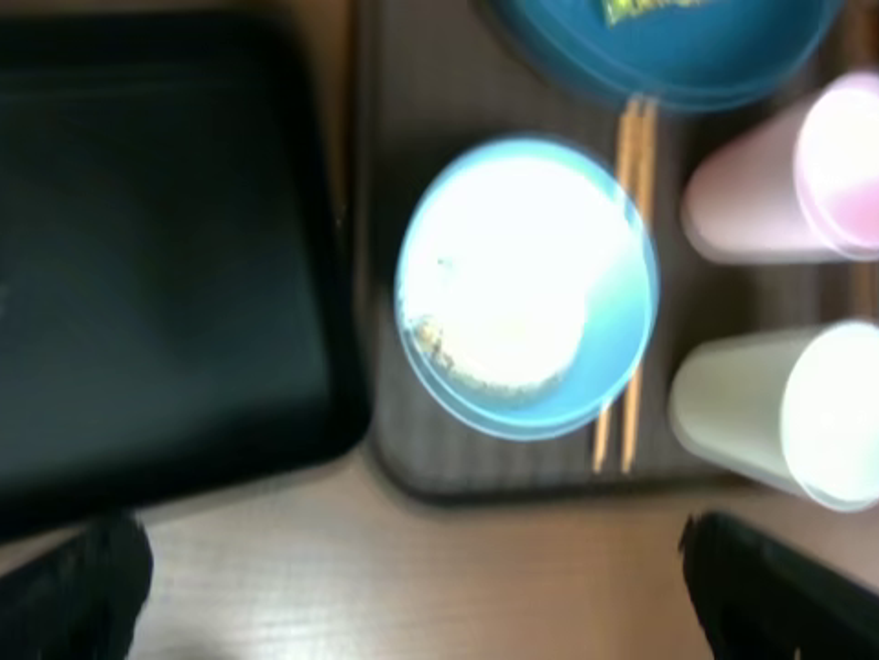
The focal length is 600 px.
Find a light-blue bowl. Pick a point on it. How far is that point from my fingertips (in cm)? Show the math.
Where the fingertips would meet: pixel (406, 542), depth ≈ 9.5 cm
Light-blue bowl: pixel (564, 406), depth ≈ 27.2 cm
Forward = object depth − fingertip depth = 27.2 − 9.5 = 17.7 cm
Right of the fingertips ≈ 7.1 cm
Down from the fingertips ≈ 0.0 cm
Distance = √(forward² + right² + down²) = √(17.7² + 7.1² + 0.0²) = 19.1 cm
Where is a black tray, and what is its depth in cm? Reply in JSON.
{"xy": [92, 351], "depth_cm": 24.6}
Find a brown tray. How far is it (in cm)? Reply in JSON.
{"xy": [451, 92], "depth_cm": 29.5}
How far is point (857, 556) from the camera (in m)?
0.369
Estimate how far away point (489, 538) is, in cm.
29.9
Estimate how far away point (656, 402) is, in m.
0.327
